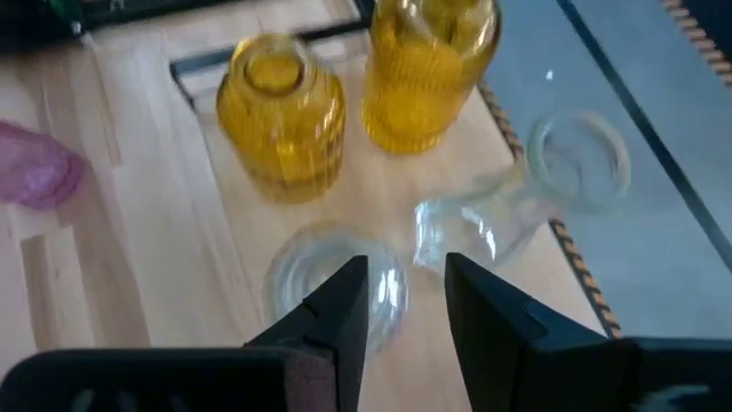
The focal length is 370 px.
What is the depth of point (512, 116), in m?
1.454
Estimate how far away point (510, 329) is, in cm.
6.4
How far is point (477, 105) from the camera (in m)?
0.272
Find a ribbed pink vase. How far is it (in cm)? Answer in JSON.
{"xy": [41, 167], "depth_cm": 32.9}
